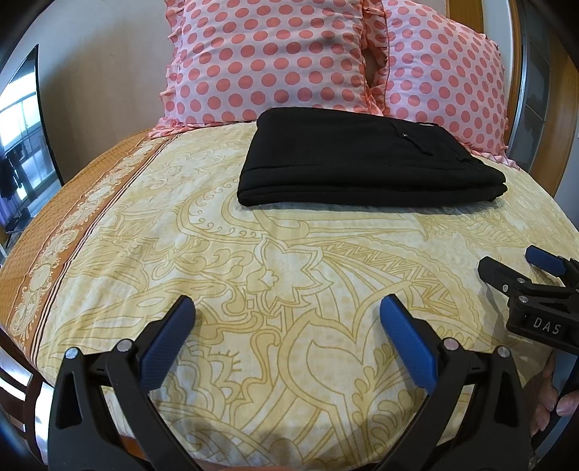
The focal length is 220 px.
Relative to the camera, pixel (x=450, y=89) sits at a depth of 30 centimeters.
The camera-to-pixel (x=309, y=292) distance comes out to 12 centimeters.
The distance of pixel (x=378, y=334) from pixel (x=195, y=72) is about 50 centimeters.
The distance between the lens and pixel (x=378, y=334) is 10 centimeters.
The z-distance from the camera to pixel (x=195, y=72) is 33 centimeters.
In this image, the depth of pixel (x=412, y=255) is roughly 14 centimeters.
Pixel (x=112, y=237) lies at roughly 15 centimeters from the camera.
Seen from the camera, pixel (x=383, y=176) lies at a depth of 17 centimeters.
